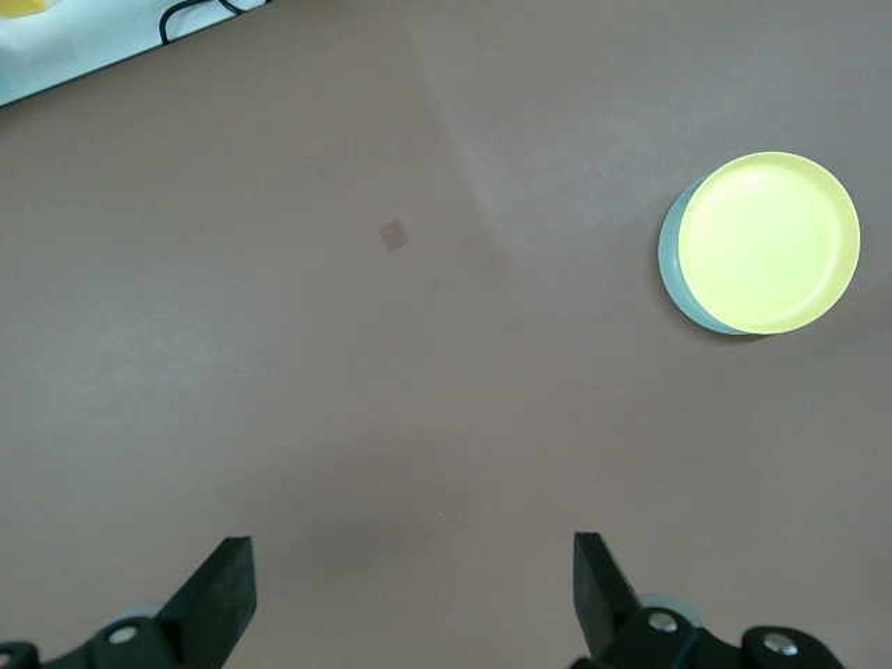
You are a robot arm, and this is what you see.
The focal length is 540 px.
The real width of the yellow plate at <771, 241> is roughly 198 mm.
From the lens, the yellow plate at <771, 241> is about 563 mm away.
